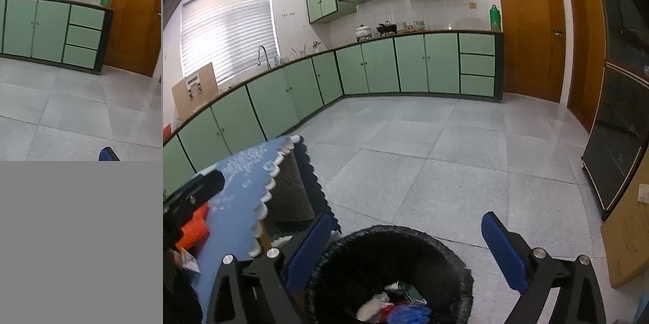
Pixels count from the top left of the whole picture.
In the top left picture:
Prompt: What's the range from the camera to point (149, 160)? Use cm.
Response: 105.0 cm

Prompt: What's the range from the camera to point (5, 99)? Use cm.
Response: 130.2 cm

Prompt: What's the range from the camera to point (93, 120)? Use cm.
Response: 131.5 cm

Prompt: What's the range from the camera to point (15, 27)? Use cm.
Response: 200.8 cm

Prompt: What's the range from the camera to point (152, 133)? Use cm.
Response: 134.0 cm

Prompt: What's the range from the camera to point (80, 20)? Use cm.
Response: 199.2 cm

